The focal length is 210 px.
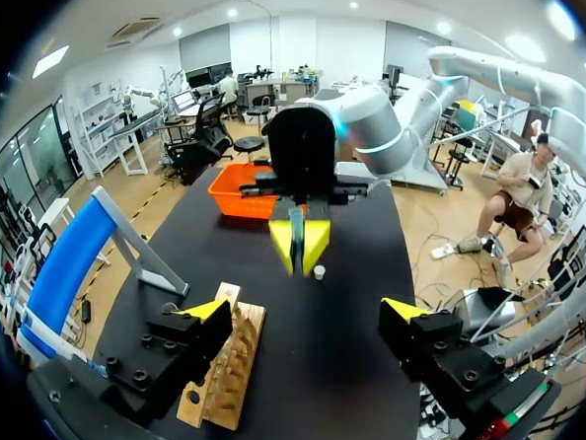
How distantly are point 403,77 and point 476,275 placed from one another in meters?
4.539

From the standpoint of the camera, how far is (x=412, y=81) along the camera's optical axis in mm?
3479

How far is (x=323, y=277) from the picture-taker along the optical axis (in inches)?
16.56

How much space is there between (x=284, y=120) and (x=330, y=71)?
16.483 ft

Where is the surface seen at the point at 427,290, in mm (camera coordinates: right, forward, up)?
(899, 1138, -472)

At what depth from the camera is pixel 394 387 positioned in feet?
0.787

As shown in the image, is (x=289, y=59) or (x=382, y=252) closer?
(x=382, y=252)

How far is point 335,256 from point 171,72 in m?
6.445

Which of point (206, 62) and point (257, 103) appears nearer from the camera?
point (257, 103)

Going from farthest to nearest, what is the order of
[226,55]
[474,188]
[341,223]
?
[226,55] > [474,188] > [341,223]

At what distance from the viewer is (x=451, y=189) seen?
2.002 metres

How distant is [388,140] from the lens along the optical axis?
302 mm

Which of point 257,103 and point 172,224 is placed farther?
point 257,103

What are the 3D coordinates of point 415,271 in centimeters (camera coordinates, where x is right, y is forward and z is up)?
(85.9, 125.9, -36.2)

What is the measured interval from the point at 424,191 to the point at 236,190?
208.2 centimetres

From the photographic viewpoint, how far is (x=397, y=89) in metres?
3.684

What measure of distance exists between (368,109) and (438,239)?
1659 millimetres

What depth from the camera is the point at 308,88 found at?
3.194 m

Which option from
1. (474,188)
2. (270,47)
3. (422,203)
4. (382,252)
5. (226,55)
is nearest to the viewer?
(382,252)

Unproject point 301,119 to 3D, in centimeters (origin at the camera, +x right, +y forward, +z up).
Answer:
(0.7, 18.4, 9.6)

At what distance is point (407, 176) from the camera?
1978 millimetres

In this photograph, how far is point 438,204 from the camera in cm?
178.6

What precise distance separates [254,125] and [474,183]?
373.8cm
